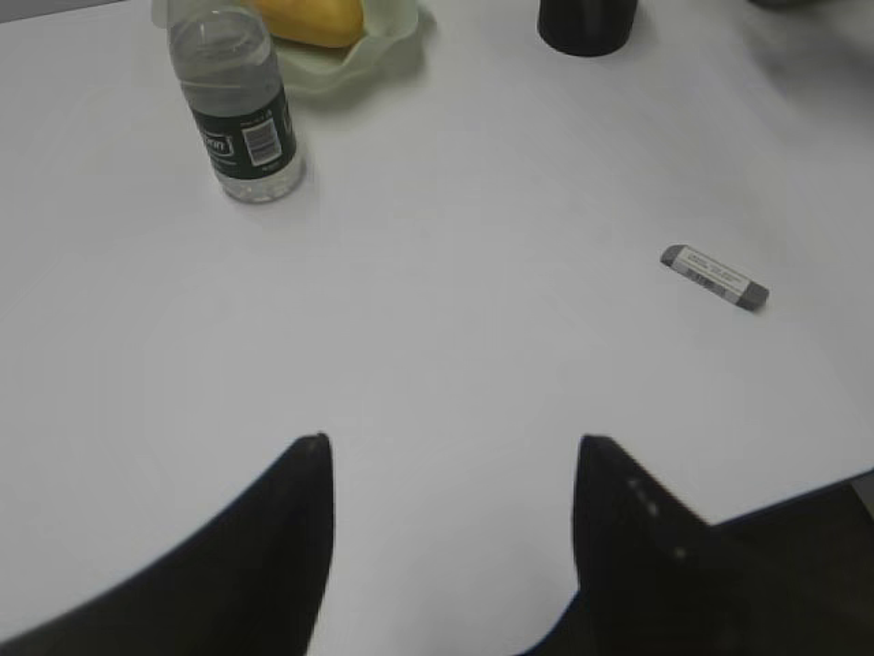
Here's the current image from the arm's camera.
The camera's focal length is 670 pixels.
do i go right to grab the eraser located at (690, 263)? Reply YES or NO. -> YES
